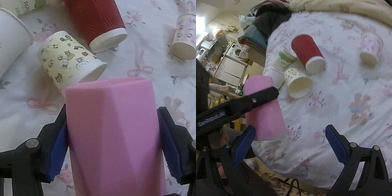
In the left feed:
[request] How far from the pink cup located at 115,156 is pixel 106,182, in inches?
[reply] 0.7
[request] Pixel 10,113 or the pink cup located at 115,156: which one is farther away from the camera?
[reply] pixel 10,113
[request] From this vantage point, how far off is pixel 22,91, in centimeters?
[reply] 22.6
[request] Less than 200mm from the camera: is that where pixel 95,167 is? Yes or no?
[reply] Yes
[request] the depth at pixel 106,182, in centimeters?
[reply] 8.4
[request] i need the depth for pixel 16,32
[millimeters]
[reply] 189
